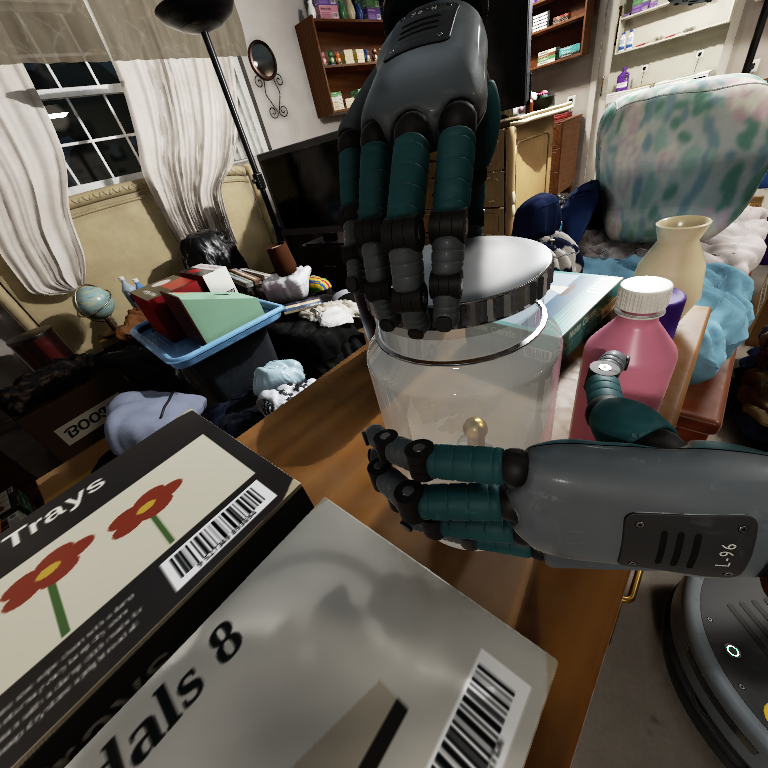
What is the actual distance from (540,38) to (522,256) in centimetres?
537.6

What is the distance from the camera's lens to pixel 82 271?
2156mm

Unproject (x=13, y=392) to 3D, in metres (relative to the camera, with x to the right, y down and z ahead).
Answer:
(-1.827, 0.042, 1.648)

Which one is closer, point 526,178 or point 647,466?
point 647,466

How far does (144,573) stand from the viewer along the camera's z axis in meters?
0.221

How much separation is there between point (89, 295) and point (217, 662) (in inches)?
99.61

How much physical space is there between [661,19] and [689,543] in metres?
8.235

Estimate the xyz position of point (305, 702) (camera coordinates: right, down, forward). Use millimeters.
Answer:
(-38, 156, 164)

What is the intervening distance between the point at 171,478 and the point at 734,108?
4.052ft

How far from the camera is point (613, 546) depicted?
0.137 metres

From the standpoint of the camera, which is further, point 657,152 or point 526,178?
point 526,178

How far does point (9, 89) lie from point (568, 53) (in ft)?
15.384

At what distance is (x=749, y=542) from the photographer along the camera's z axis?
119mm

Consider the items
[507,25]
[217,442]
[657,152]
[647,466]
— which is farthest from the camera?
[507,25]

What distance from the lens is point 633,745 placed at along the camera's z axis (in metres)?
0.665

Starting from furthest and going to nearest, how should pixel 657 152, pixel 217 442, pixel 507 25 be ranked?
pixel 507 25, pixel 657 152, pixel 217 442

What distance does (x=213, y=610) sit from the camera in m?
0.221

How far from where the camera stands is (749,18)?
2.817 m

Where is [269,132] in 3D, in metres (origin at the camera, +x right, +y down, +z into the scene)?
(-1.014, -2.228, 2.961)

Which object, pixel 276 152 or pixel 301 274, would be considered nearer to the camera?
pixel 301 274

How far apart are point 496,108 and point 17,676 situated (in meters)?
0.412

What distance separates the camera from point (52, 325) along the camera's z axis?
7.162 ft

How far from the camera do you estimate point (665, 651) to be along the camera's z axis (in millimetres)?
705
